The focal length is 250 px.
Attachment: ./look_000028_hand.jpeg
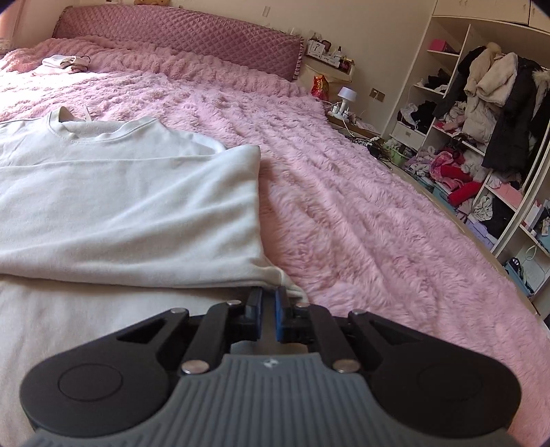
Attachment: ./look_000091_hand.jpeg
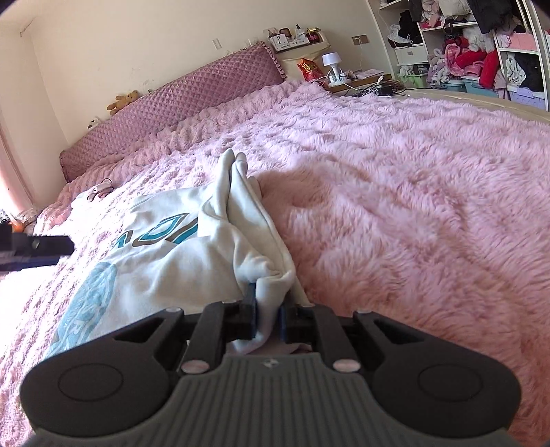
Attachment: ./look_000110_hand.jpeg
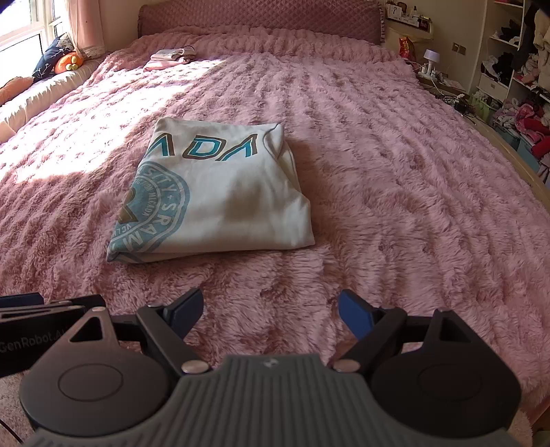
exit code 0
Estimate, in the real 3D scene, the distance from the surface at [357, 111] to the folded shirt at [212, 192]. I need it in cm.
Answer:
48.0cm.
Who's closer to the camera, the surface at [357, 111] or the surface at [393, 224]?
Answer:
The surface at [393, 224].
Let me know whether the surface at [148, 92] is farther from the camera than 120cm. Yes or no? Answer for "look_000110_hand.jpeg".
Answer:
No.
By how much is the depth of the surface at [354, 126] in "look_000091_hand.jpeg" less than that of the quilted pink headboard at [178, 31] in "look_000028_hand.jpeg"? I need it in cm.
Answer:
92.2cm.
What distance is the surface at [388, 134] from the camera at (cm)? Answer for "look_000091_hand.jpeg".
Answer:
32.0cm.
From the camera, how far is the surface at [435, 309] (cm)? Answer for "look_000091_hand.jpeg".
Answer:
10.8cm.
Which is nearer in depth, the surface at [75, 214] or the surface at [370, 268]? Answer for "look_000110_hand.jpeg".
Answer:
The surface at [370, 268].
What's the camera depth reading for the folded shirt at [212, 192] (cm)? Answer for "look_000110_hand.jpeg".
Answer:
31.9cm.
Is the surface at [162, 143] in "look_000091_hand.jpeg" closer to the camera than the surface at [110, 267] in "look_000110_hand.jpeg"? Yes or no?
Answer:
No.
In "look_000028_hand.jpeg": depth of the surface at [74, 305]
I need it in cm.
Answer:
10.6cm.
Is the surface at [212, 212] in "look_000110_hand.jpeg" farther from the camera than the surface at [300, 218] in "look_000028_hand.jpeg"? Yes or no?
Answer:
Yes.
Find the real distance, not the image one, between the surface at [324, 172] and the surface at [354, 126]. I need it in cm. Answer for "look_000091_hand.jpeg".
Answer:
18.0cm.
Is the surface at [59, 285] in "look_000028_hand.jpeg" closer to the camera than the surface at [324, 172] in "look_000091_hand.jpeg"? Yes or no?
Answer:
Yes.
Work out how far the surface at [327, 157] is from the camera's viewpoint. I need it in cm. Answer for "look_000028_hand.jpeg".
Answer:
48.7cm.
